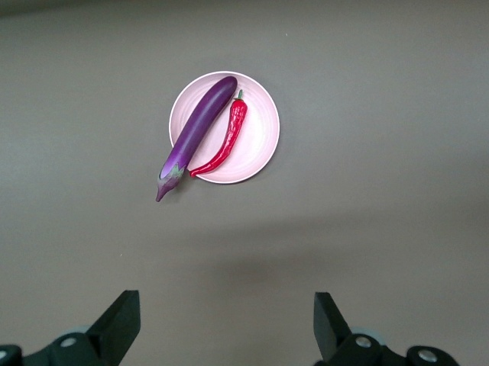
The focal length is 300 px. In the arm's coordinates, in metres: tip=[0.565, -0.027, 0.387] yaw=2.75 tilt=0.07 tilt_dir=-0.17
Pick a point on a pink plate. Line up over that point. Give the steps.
Pink plate: pixel (260, 137)
Where the gripper would land: (256, 197)
Offset right in the image ~ 0.010 m
Offset up in the image ~ 0.111 m
Image right, in the arm's axes = (cos(yaw), sin(yaw)) = (cos(2.75), sin(2.75)) = (-0.924, 0.382)
Image up, in the arm's axes = (-sin(yaw), cos(yaw)) = (-0.382, -0.924)
Move = offset right * image right + offset up * image up = 0.010 * (-0.924, 0.382) + 0.111 * (-0.382, -0.924) = (-0.052, -0.099) m
Target = tip + move = (0.565, -0.027) + (-0.052, -0.099) = (0.513, -0.126) m
Length of the move = sqrt((-0.052)**2 + (-0.099)**2) = 0.112 m
Lined up before the move (within 0.02 m)? 0.112 >= 0.02, so no
